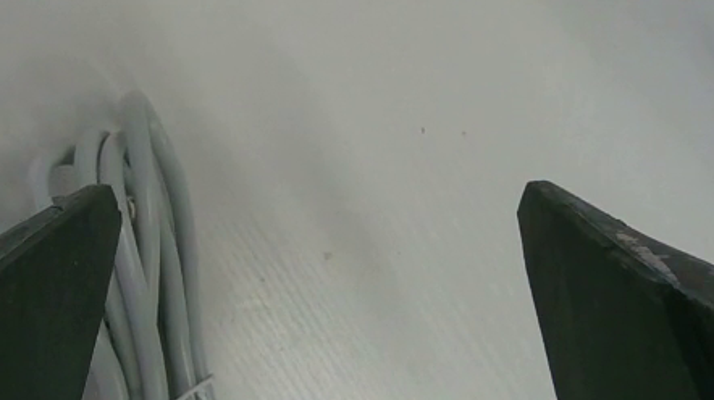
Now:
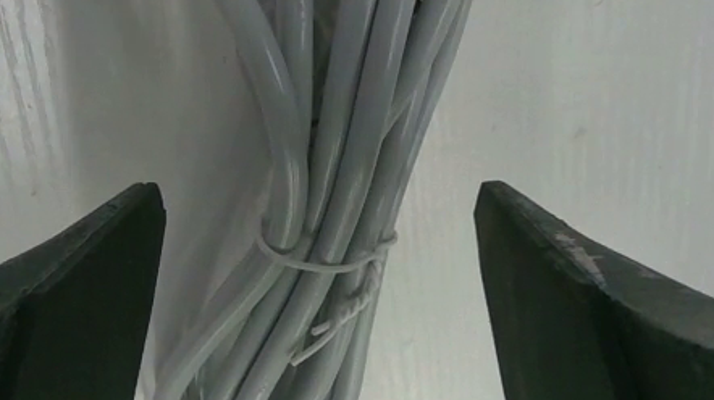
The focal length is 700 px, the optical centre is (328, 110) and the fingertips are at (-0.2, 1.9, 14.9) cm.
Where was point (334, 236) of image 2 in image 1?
[155, 386]
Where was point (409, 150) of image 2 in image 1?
[186, 310]
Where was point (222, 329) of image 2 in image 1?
out of view
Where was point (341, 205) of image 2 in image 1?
[147, 358]
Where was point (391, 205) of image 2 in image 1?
[195, 354]
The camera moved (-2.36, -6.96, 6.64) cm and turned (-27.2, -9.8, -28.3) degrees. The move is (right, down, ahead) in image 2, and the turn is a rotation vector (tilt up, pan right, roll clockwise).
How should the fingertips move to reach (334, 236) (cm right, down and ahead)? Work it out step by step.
In image 1: (155, 386)
Lens distortion: small
With the camera's turn undone = (155, 386) rotated by (27.2, 9.8, 28.3) degrees = (257, -28)
Parallax in y = -28 - 236 = -264 px
Pixels from centre = -28 - 110 = -138 px
Depth = (focal length * move down - pixels from centre * move ahead) / parallax = (700 * (-6.96) - (-138) * 6.64) / (-264) = (-4872 - (-916.32)) / (-264) = -3955.68 / (-264) = 15.0 cm
Right of the camera = (x - centre x) * depth / focal length = (334 - 328) * 15.0 / 700 = 0.1 cm
Down from the camera = (y - centre y) * depth / focal length = (236 - 110) * 15.0 / 700 = 2.7 cm
Offset = (right, down, depth) - fingertips = (0.1, 2.7, 15.0) - (-0.2, 1.9, 14.9) = (0.3, 0.8, 0.1) cm
If I closed now, would that point be between the fingertips? yes
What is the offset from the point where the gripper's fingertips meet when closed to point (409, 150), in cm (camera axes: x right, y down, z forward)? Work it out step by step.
In image 1: (186, 310)
Lens distortion: small
With the camera's turn undone = (186, 310) rotated by (27.2, 9.8, 28.3) degrees = (311, -78)
Parallax in y = -78 - 150 = -228 px
Pixels from centre = -78 - 110 = -188 px
Depth = (focal length * move down - pixels from centre * move ahead) / parallax = (700 * (-6.96) - (-188) * 6.64) / (-228) = (-4872 - (-1248.32)) / (-228) = -3623.68 / (-228) = 15.9 cm
Right of the camera = (x - centre x) * depth / focal length = (409 - 328) * 15.9 / 700 = 1.8 cm
Down from the camera = (y - centre y) * depth / focal length = (150 - 110) * 15.9 / 700 = 0.9 cm
Offset = (right, down, depth) - fingertips = (1.8, 0.9, 15.9) - (-0.2, 1.9, 14.9) = (2.0, -1.0, 1.0) cm
If I closed now, would that point be between the fingertips? maybe
